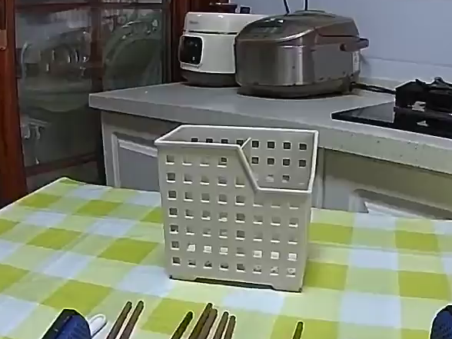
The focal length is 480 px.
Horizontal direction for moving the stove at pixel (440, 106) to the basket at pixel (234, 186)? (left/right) left
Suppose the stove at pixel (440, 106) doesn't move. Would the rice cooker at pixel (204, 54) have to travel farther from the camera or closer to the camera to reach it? closer
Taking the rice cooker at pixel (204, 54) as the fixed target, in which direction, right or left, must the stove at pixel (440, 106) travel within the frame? left
